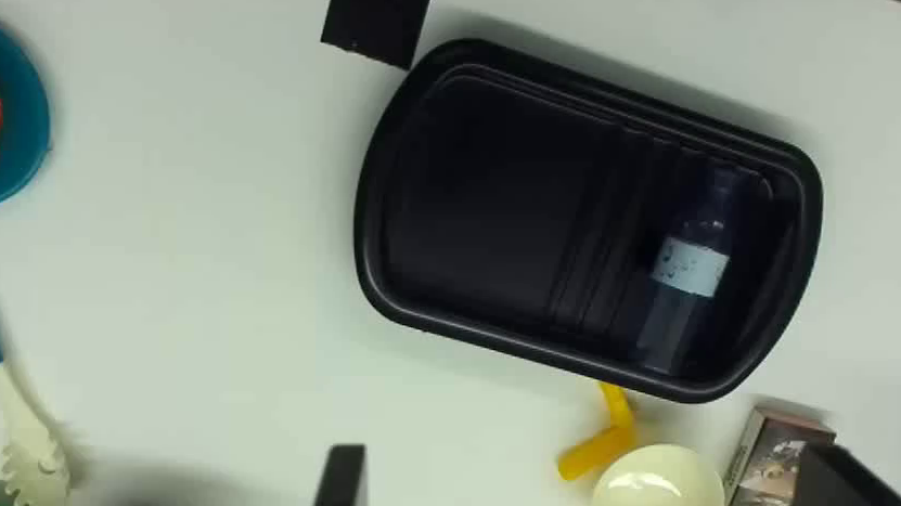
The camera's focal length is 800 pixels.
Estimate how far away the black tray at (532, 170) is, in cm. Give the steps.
Actual size ≈ 25.3 cm
Edge pixels: (367, 157), (798, 300)
Size in the image = √((798 − 367)² + (300 − 157)²) = 454 px
Distance = focal length × actual size / size in the image = 800 × 25.3 / 454 = 44.6 cm
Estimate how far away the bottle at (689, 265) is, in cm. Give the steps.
Actual size ≈ 11.7 cm
Edge pixels: (651, 367), (726, 167)
Size in the image = √((726 − 651)² + (367 − 167)²) = 214 px
Distance = focal length × actual size / size in the image = 800 × 11.7 / 214 = 43.7 cm
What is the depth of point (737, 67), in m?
0.441
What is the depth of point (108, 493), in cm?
49.5
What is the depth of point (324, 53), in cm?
42.7
